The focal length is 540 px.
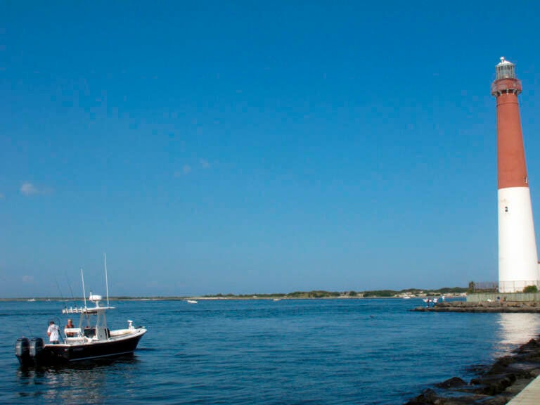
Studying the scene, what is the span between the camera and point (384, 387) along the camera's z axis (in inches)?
865

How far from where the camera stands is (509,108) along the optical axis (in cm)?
5594

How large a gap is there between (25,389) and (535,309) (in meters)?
50.7

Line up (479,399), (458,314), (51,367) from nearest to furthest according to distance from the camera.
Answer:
(479,399) → (51,367) → (458,314)

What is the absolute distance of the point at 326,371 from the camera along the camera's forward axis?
26.1 m

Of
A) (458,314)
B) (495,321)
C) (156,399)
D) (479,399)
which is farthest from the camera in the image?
(458,314)

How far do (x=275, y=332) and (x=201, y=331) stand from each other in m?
7.91

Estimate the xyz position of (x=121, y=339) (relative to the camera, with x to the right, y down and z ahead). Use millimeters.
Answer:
(-9094, 8446, 33031)

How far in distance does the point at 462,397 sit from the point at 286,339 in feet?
88.2

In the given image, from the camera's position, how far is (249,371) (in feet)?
87.5

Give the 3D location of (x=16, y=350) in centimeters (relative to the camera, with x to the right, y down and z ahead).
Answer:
(-1368, 799, 2902)

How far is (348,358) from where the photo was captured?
3077 cm

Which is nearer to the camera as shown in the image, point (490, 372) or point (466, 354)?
point (490, 372)

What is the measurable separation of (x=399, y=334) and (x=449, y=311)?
31.6m

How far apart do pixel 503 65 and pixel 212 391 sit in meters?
52.0

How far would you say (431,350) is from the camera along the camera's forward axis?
3347 cm

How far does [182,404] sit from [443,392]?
9331 millimetres

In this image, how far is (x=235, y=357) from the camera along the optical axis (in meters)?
32.0

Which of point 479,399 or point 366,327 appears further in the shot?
point 366,327

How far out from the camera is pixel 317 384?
22.9m

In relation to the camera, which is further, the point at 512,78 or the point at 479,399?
the point at 512,78

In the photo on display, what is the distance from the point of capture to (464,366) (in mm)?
26594

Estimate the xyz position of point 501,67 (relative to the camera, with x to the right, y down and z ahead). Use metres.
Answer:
(25.56, -14.93, 59.31)
